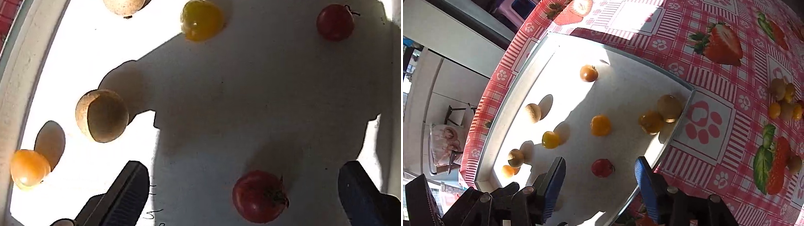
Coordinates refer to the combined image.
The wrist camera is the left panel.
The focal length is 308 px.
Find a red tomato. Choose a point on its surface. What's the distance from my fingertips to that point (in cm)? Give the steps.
Where the fingertips would meet: pixel (242, 163), depth ≈ 13.1 cm
Red tomato: pixel (259, 197), depth ≈ 12.0 cm
Ahead = object depth − fingertip depth = 12.0 − 13.1 = -1.1 cm
Right of the fingertips ≈ 0.7 cm
Down from the fingertips ≈ 1.2 cm
Distance = √(ahead² + right² + down²) = √((-1.1)² + 0.7² + 1.2²) = 1.8 cm
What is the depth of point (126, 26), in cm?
16.2
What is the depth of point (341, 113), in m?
0.149
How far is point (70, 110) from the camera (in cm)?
14.6
